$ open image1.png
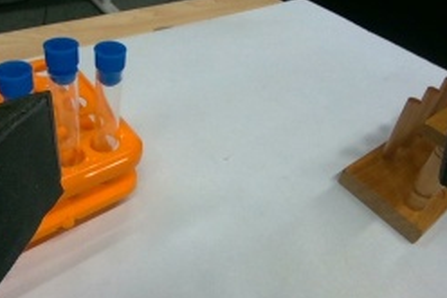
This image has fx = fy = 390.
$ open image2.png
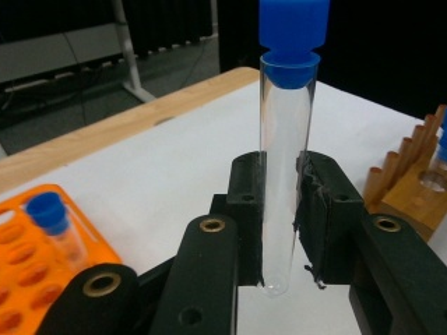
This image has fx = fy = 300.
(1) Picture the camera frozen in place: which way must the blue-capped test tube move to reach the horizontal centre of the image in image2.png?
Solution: left
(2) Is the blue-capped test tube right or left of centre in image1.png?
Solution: left
